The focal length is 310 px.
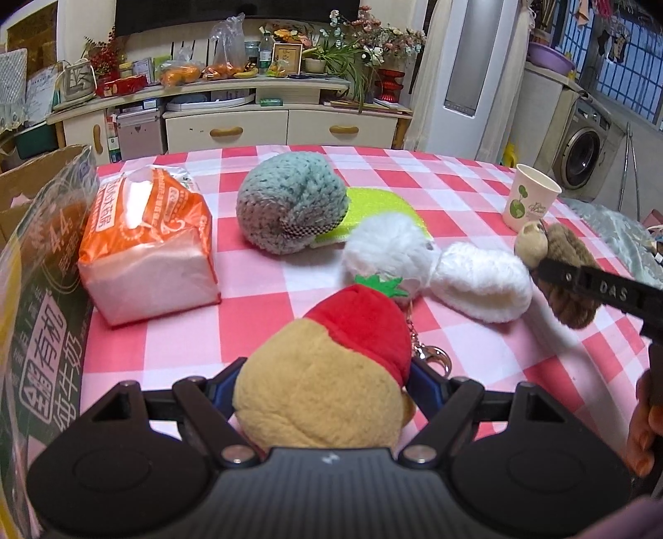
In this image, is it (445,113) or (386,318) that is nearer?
(386,318)

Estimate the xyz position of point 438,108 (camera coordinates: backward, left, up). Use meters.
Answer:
(-1.174, -0.496, 0.828)

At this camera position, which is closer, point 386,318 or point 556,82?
point 386,318

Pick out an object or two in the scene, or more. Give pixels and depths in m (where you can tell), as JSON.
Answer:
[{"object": "metal keyring clip", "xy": [431, 353]}, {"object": "grey-blue knitted ball", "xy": [290, 207], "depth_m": 0.208}, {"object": "cardboard box", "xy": [37, 299]}, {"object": "orange tissue pack", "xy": [145, 245], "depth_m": 0.153}, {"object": "white fluffy roll", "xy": [483, 282], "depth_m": 0.215}, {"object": "red strawberry cap", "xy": [369, 327], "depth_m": 0.115}]

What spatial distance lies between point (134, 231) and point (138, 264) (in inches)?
0.77

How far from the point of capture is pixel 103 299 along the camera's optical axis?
0.511ft

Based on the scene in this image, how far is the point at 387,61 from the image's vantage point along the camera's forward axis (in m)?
1.228

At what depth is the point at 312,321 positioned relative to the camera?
0.375 feet

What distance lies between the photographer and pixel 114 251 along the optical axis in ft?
0.474

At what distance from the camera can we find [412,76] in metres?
1.281

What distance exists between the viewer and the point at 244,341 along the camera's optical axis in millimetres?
190

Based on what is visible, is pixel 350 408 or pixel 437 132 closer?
pixel 350 408

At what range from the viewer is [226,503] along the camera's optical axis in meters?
0.045

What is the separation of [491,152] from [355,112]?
0.685m

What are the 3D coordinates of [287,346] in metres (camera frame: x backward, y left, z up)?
(-0.105, 0.015, -0.020)

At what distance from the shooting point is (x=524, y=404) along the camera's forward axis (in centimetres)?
7.3

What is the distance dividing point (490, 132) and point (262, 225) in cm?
144.2

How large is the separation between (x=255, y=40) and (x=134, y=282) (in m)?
1.443
